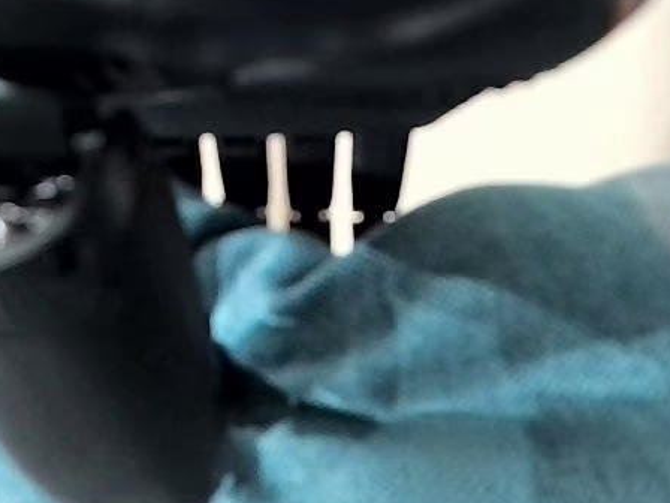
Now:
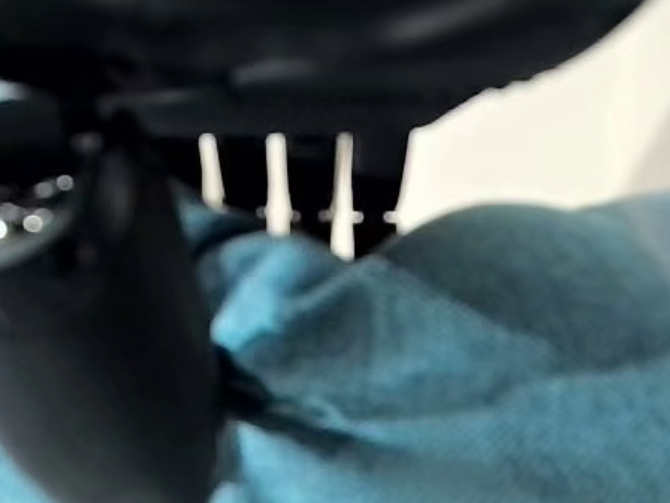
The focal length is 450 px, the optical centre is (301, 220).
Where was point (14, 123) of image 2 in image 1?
on the gripper
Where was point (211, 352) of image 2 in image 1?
on the gripper
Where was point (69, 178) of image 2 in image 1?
on the gripper
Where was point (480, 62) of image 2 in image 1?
on the gripper
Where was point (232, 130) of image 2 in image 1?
on the gripper
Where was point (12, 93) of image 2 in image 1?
on the gripper
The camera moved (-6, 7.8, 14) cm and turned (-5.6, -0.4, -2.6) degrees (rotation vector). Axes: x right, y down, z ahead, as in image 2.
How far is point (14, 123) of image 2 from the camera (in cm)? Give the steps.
In image 1: it moves with the camera, so can't triangulate
Estimated depth ≈ 6.2 cm
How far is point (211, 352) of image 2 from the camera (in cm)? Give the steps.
In image 1: it moves with the camera, so can't triangulate
Estimated depth ≈ 8.5 cm
